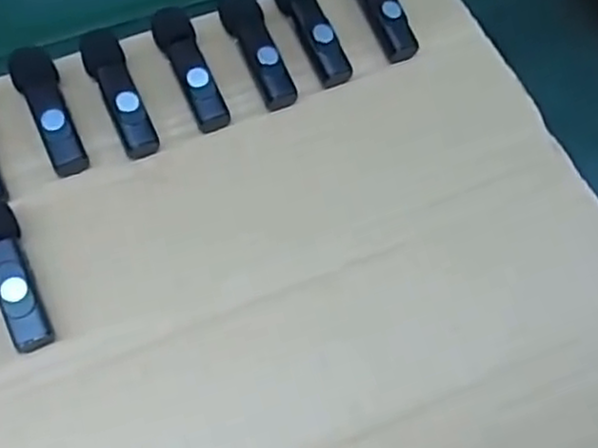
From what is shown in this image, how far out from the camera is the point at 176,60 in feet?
1.094

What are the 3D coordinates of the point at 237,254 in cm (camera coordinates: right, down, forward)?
(-2.6, 1.3, 30.9)

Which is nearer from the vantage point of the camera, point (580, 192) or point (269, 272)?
point (269, 272)

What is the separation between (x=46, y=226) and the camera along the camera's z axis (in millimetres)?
304

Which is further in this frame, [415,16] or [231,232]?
[415,16]

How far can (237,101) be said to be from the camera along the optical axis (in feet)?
1.110

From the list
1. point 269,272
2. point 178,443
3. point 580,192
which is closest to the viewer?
point 178,443

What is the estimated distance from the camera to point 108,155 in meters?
0.322

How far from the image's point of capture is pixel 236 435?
0.916 ft

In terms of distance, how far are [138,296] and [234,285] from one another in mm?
40

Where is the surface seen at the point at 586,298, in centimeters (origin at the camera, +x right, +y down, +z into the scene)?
(12.1, 3.1, 31.3)

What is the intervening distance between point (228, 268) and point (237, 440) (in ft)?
0.229

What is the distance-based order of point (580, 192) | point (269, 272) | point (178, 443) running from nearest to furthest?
point (178, 443) < point (269, 272) < point (580, 192)

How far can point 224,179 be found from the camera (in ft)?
1.064

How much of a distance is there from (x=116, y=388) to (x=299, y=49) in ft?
0.598

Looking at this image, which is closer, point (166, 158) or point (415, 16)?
point (166, 158)

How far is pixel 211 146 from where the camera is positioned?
328mm

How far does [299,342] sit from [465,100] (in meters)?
0.143

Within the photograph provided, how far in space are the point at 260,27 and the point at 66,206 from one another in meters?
0.125

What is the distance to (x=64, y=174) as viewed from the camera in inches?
12.35

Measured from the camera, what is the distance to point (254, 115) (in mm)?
337

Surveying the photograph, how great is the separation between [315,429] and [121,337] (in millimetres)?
85

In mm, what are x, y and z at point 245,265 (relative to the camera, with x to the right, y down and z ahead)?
(-23, 18, 307)
